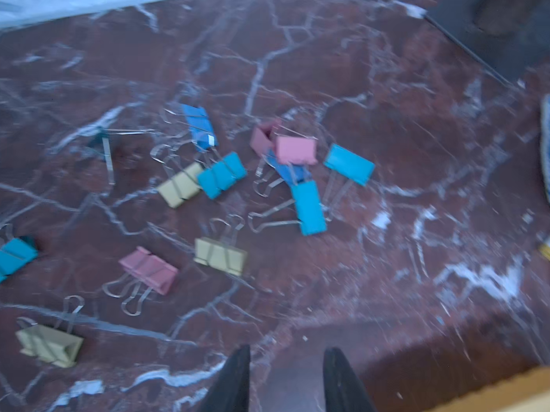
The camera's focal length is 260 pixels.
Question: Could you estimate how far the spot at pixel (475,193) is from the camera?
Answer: ~28.6 centimeters

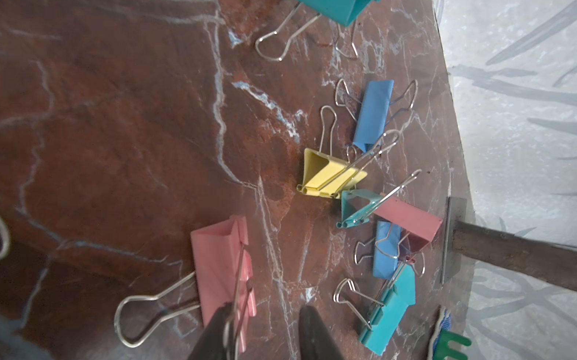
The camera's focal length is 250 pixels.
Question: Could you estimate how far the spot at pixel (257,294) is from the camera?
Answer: ~13.9 centimeters

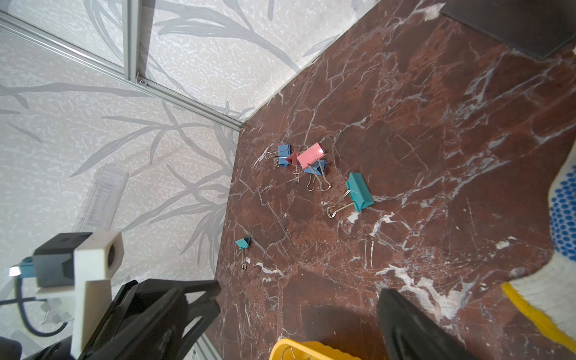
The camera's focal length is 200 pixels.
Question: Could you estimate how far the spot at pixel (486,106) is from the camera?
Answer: ~21.4 centimeters

